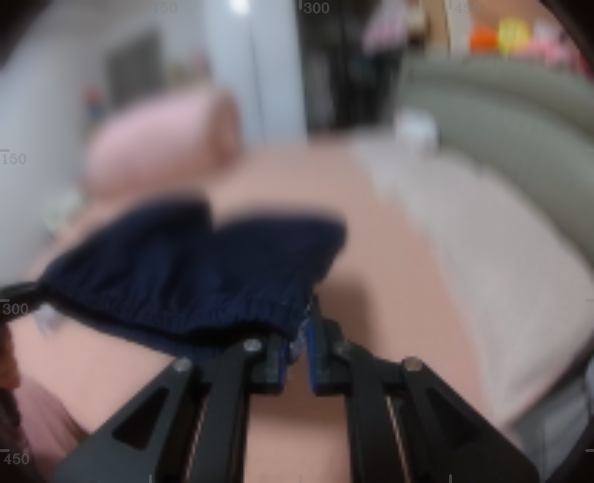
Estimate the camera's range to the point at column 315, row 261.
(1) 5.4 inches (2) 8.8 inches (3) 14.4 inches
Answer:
1
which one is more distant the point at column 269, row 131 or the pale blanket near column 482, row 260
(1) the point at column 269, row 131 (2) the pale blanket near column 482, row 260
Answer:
1
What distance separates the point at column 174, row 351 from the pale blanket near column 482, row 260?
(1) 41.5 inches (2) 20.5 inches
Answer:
2
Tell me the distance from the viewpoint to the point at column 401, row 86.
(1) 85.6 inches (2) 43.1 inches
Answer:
2
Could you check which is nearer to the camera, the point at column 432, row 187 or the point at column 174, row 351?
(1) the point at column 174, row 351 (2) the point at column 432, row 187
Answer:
1
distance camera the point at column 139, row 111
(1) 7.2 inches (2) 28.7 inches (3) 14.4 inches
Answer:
2
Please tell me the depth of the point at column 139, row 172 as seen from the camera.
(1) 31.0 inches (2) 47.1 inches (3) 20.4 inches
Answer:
1
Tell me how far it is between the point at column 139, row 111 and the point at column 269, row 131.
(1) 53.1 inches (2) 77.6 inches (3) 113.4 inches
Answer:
1
